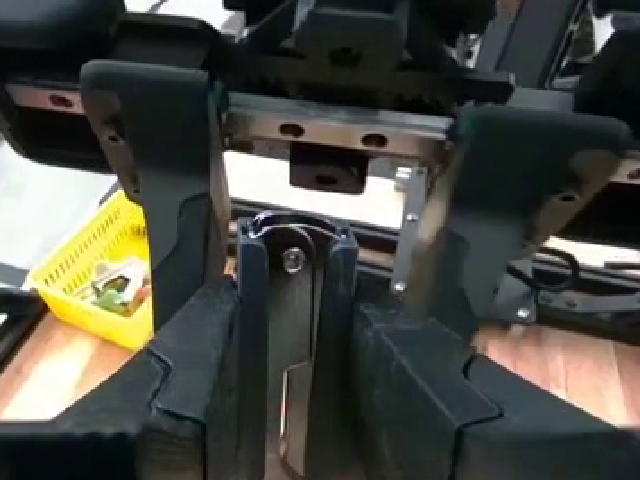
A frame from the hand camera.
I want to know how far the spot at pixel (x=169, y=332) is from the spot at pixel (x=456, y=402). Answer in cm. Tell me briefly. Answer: Best guess: 3.8 cm.
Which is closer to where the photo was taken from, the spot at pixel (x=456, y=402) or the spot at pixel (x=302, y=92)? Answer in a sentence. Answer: It looks like the spot at pixel (x=456, y=402) is nearer.
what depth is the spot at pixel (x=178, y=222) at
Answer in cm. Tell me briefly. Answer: Around 11.9 cm.
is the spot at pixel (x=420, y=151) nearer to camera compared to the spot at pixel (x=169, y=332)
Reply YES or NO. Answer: NO
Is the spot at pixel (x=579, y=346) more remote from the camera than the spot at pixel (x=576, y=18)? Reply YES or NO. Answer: YES
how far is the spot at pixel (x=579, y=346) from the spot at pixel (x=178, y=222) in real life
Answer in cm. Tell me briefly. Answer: approx 51.0 cm
